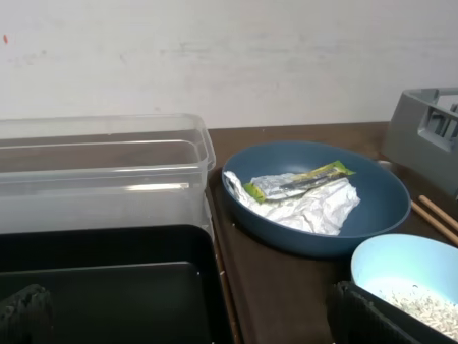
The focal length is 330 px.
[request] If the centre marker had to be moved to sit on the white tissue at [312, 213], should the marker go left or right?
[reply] right
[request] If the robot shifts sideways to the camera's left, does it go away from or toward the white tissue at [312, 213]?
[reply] away from
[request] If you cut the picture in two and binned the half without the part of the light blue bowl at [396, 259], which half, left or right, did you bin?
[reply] left
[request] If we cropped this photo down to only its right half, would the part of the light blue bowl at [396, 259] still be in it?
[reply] yes
